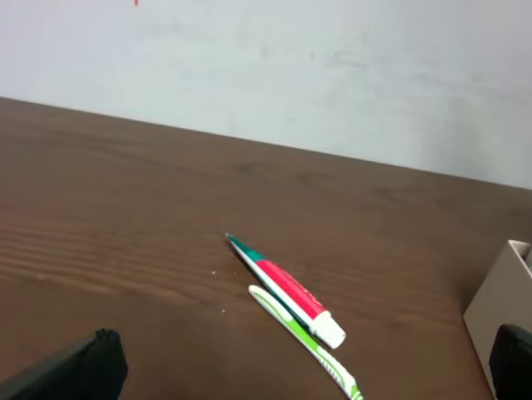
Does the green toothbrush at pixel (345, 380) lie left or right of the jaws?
Right
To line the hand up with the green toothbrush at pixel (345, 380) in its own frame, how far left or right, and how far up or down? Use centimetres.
Right: 3.4 cm / down: 15.7 cm
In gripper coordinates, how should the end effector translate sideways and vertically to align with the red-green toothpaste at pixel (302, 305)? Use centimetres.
Right: 0.3 cm / down: 13.5 cm
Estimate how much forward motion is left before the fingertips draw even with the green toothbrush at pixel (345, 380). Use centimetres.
12.2 cm
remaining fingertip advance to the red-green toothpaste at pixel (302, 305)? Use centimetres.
17.7 cm
